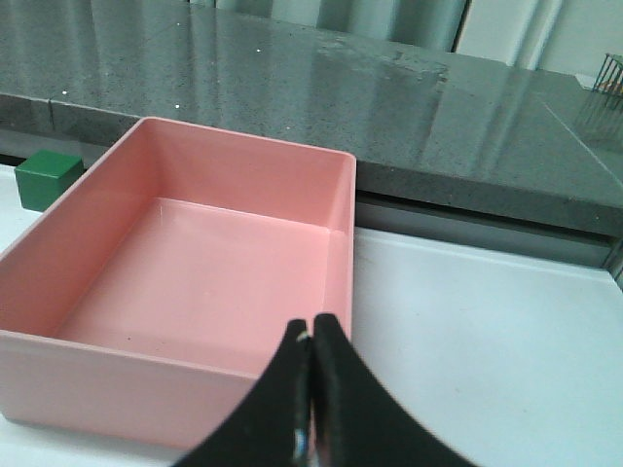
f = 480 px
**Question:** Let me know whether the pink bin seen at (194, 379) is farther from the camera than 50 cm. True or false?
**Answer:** false

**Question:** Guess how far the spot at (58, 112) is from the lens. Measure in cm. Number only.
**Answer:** 54.4

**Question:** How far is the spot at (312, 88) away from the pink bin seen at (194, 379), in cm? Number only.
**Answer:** 54.8

